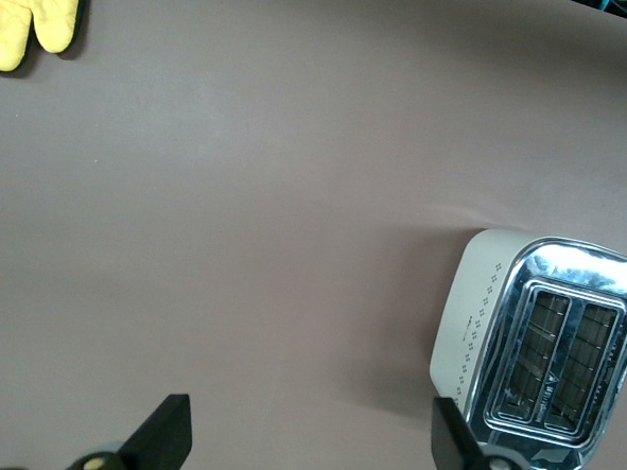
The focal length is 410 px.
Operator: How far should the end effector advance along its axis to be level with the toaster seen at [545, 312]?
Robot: 261 mm.
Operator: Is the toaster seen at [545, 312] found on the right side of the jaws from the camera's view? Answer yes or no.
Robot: Yes.
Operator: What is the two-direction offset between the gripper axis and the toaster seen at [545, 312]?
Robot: Right 227 mm and down 30 mm.
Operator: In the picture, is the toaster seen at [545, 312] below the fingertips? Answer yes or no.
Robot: No.
